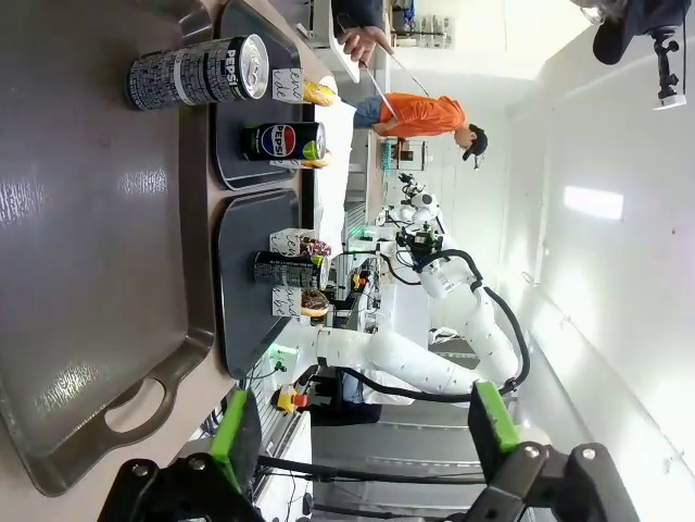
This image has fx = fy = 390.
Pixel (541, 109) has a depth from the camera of 267 centimeters.
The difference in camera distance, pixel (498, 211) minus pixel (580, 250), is 123 centimeters.
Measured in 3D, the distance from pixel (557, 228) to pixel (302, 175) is 242 centimeters.
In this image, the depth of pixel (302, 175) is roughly 83 centimeters.
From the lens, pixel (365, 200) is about 215 centimeters away.
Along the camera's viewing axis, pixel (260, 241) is 62 centimeters out.
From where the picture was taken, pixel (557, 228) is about 260 centimeters away.
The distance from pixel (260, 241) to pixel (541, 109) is 289 centimeters.
